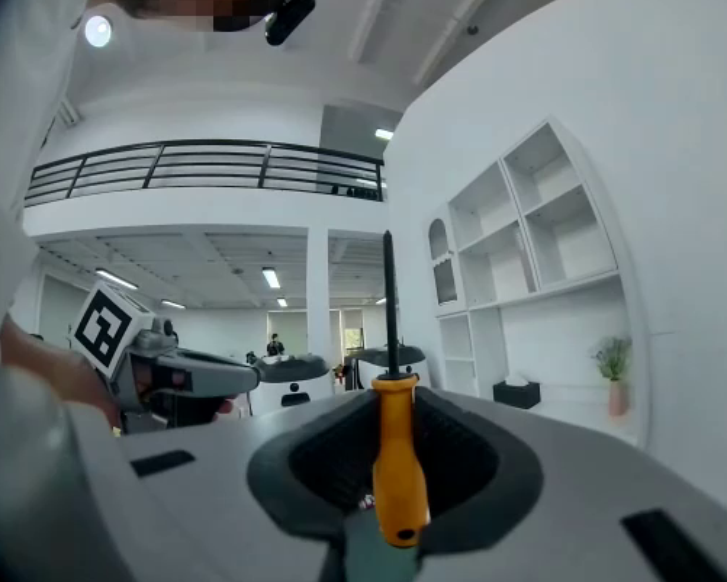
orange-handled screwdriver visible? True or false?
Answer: true
